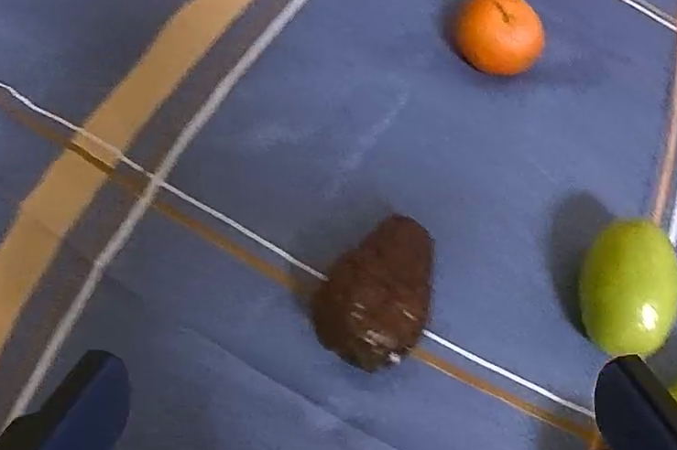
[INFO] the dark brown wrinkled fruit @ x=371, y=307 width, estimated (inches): 1.4
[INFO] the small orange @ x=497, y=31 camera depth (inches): 9.1
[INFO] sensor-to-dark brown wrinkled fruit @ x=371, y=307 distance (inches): 6.6
